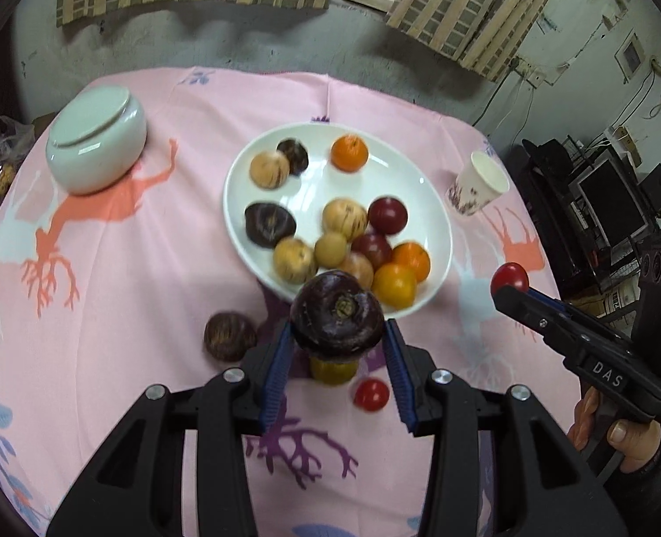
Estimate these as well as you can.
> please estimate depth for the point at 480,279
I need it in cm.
32.2 centimetres
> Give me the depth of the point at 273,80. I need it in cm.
37.5 centimetres
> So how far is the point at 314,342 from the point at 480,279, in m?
0.297 metres
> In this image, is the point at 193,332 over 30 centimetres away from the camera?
no
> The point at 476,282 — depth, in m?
0.318 metres
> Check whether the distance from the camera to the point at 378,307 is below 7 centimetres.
no
